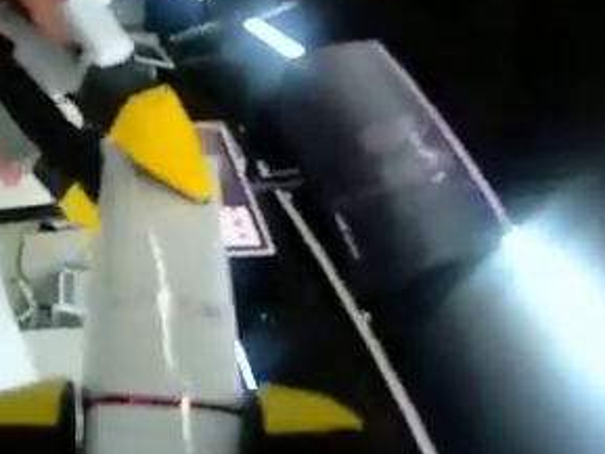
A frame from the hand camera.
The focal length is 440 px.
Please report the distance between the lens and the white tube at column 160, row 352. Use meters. About 0.109 m.
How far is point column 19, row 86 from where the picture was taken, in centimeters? The camera is 15.4 cm from point column 19, row 86.
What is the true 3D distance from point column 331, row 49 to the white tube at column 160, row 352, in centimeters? About 104.4 cm.
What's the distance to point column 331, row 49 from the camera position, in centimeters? It's roughly 103.3 cm from the lens.
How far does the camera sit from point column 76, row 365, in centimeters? The camera is 264.6 cm from point column 76, row 365.
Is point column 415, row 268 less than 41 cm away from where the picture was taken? No.
